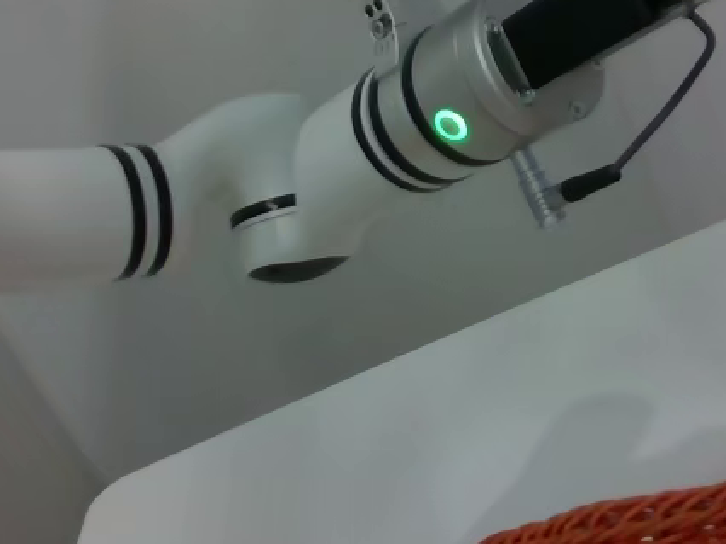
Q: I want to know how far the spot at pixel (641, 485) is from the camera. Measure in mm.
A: Around 548 millimetres
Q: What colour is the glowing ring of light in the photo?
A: Green
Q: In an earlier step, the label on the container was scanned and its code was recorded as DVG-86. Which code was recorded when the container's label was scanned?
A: DVG-86
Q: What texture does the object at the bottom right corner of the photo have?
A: It has a woven, open mesh texture.
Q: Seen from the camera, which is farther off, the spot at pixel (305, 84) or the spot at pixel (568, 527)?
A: The spot at pixel (305, 84)
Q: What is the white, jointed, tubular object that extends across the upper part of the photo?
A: A robot arm
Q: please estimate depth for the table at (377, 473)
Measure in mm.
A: Around 660 millimetres
